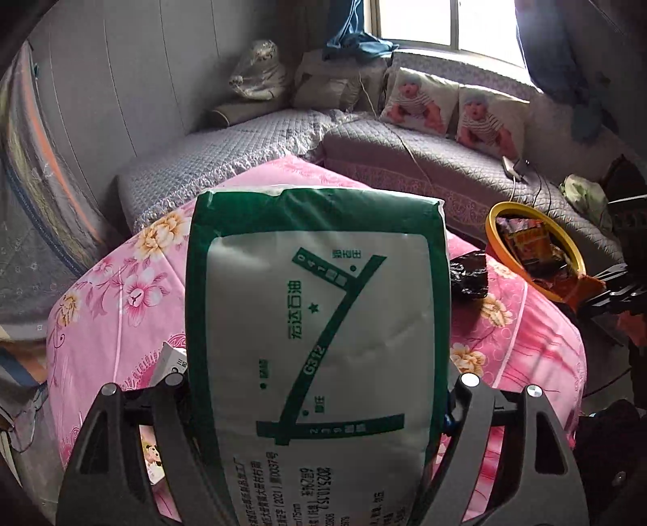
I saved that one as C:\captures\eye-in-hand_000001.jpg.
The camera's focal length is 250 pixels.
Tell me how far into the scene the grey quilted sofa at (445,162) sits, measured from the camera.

Its depth is about 808 mm.

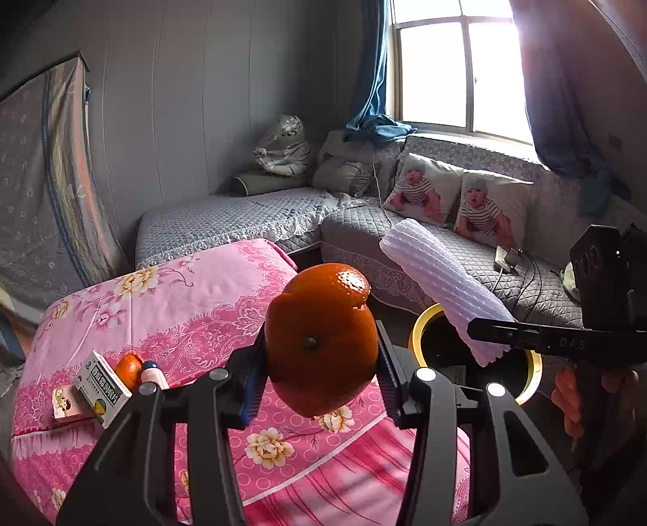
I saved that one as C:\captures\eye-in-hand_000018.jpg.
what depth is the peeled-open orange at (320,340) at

Close to 87 mm.

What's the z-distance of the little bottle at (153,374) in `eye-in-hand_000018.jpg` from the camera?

Estimated at 252 mm.

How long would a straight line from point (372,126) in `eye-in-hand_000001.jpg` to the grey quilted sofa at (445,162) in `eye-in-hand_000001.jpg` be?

Just about 498 mm.

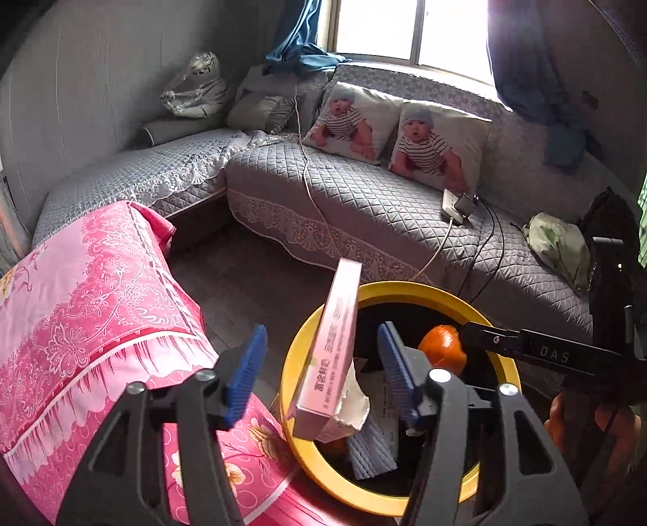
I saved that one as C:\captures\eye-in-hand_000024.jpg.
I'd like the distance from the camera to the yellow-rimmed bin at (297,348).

Its depth is about 228 mm.

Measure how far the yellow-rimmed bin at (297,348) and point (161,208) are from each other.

The distance is about 873 mm.

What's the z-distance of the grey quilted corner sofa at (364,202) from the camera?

About 671 mm from the camera.

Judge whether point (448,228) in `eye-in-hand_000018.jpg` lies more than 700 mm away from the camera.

yes

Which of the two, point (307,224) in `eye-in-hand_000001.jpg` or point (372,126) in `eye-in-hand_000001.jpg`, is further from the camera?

point (372,126) in `eye-in-hand_000001.jpg`

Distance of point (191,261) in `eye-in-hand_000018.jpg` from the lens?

Roughly 552 mm.

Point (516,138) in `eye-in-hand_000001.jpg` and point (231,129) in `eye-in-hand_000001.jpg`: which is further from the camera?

I'd go with point (231,129) in `eye-in-hand_000001.jpg`.

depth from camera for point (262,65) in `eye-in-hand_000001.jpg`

Somewhere near 1286 mm.

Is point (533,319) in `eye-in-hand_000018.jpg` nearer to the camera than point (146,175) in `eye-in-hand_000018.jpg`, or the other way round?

Going with point (533,319) in `eye-in-hand_000018.jpg`.

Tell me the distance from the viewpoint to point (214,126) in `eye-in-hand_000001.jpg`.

Point (214,126) in `eye-in-hand_000001.jpg` sits about 1419 mm away.

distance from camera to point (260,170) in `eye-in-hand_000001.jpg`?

Somewhere near 500 mm.

